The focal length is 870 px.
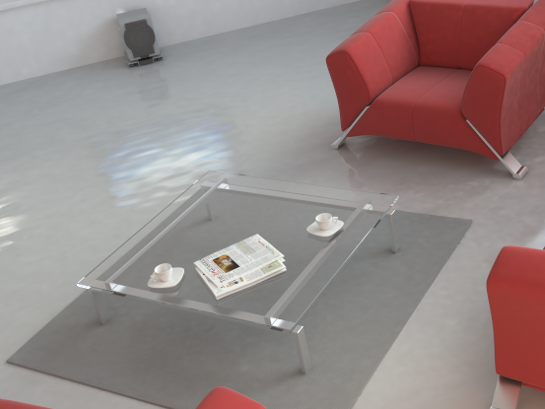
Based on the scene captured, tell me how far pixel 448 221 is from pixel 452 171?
0.55 metres

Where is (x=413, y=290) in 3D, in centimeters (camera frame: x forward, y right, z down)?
(411, 67, 41)

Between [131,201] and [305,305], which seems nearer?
[305,305]

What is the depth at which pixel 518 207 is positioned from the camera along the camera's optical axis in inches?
180

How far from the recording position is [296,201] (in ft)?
14.6

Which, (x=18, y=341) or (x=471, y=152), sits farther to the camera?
(x=471, y=152)

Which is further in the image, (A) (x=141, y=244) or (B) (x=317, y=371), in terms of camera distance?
(A) (x=141, y=244)

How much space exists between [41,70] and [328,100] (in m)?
2.77

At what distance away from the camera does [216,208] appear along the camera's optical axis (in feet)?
14.9

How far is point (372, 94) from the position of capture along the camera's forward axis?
5148 millimetres

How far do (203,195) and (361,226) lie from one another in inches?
38.0

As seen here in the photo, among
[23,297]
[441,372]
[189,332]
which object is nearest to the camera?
[441,372]

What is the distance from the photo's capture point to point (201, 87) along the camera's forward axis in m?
6.81

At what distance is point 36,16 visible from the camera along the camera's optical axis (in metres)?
7.42

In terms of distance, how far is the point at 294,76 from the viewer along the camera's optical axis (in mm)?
6685

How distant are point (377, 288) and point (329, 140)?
66.3 inches

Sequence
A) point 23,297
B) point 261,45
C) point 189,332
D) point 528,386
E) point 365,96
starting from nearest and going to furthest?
point 528,386, point 189,332, point 23,297, point 365,96, point 261,45

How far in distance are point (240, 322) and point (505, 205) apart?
168 cm

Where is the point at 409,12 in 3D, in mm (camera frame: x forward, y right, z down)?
(5507, 869, -1219)

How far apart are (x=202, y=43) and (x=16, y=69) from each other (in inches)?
61.2

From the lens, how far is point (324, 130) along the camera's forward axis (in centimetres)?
578

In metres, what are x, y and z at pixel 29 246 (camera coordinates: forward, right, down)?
(5.15, -1.38, 0.24)

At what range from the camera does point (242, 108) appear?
20.7ft
